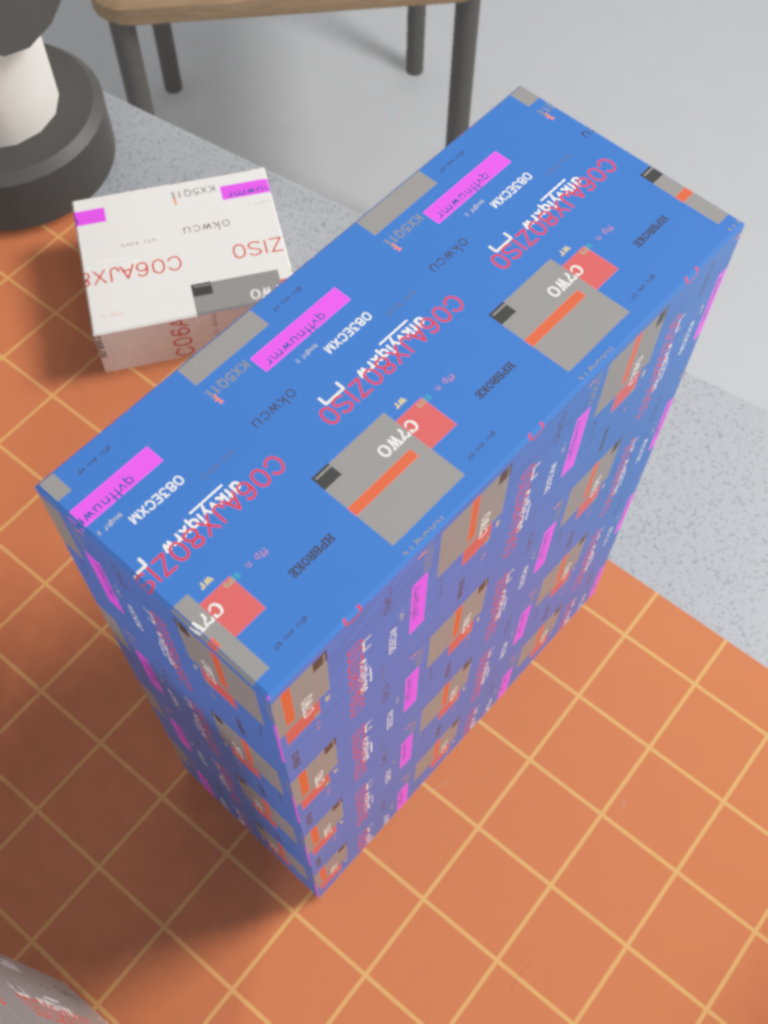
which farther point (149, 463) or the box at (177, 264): box at (177, 264)
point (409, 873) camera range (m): 0.40
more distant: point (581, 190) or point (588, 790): point (588, 790)
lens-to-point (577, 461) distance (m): 0.28
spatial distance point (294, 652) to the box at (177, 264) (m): 0.31
